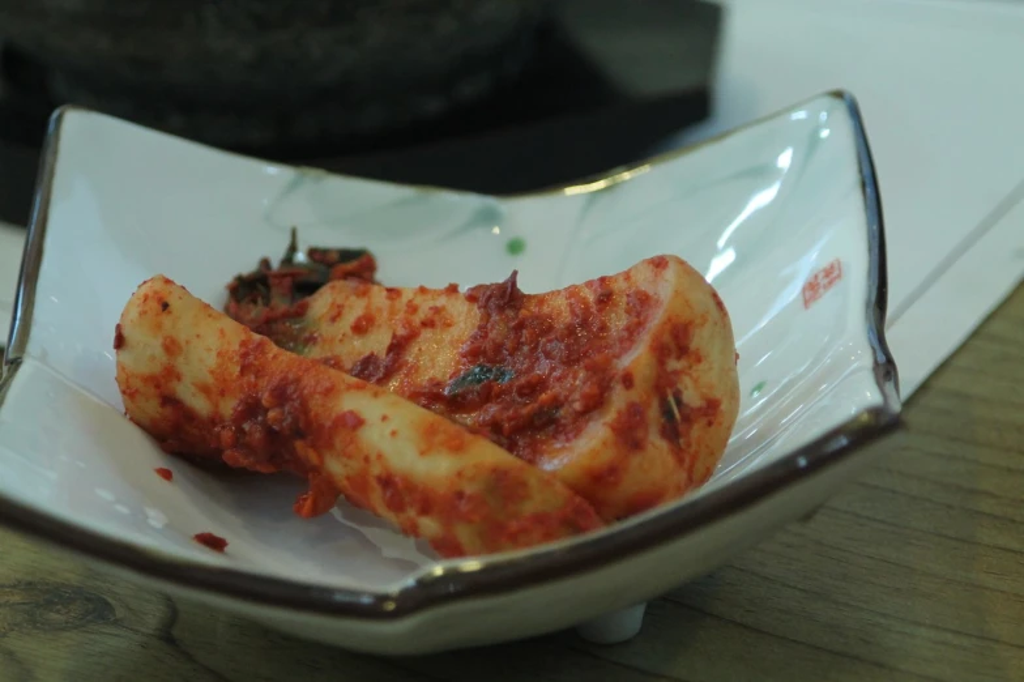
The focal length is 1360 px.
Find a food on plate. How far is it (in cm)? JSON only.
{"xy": [528, 363], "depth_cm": 20.6}
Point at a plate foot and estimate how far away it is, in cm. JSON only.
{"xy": [614, 626], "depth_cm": 19.4}
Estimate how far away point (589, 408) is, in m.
0.191
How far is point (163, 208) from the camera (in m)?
0.261
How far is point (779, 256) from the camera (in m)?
0.242
